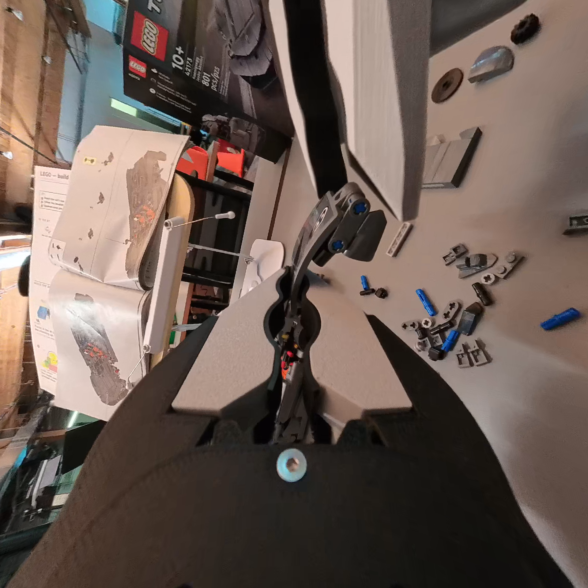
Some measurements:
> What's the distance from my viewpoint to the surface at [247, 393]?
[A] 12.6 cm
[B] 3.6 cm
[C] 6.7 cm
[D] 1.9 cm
C
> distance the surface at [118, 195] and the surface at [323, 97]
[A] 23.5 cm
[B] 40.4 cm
B
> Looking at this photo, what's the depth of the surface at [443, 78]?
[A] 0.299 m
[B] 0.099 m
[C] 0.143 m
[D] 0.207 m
D
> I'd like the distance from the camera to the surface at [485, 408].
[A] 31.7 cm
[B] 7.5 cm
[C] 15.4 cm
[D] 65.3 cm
C
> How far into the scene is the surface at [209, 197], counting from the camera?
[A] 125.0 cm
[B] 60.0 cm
A
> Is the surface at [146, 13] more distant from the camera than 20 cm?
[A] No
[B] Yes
B
